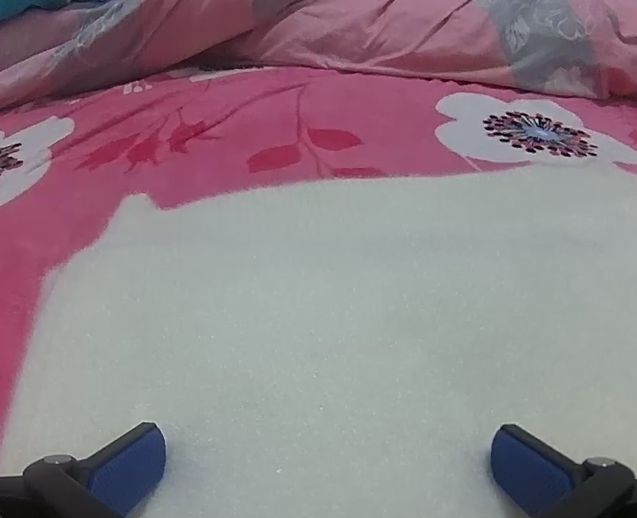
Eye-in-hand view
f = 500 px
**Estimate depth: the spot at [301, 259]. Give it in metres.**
0.222

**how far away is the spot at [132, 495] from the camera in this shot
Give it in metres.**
0.111

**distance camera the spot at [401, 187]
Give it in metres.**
0.297

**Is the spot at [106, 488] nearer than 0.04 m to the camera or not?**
No.

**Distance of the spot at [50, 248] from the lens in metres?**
0.287

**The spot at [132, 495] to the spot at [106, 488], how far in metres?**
0.016

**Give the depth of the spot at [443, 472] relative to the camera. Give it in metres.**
0.134

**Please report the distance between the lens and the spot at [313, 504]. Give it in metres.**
0.126

